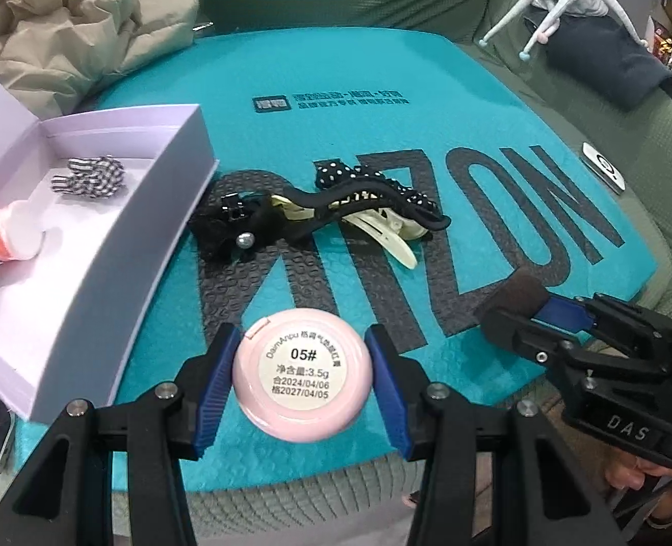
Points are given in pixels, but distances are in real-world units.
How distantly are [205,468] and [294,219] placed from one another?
0.166 meters

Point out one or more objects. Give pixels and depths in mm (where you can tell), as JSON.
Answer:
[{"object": "round pink compact", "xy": [302, 374], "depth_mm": 100}, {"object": "checked bow", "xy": [90, 177], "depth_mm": 184}, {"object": "beige puffer jacket", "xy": [58, 17]}, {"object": "open lilac box", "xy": [74, 271], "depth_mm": 172}, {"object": "teal mailer", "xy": [415, 88], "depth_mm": 359}, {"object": "small pink-and-white bottle", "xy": [0, 238]}]

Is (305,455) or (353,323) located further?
(353,323)

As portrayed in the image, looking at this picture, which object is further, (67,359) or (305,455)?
(305,455)

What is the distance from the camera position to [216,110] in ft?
0.947

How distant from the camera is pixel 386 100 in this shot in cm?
33.1

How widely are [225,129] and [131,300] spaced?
0.199 m

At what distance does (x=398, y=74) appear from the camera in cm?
37.8

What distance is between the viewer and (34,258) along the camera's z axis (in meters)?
0.171

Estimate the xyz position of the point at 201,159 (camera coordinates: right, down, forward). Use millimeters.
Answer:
(-98, -83, 205)

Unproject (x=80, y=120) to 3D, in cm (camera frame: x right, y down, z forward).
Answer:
(-23.5, -13.8, 19.2)

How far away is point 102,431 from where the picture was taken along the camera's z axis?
0.193 ft

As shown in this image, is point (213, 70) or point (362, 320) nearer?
point (362, 320)

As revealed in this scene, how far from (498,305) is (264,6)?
629mm

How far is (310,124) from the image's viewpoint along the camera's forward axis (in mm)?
287

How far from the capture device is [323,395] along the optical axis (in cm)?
9.8

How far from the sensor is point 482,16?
53.8 cm

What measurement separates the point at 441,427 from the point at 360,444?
0.096 metres
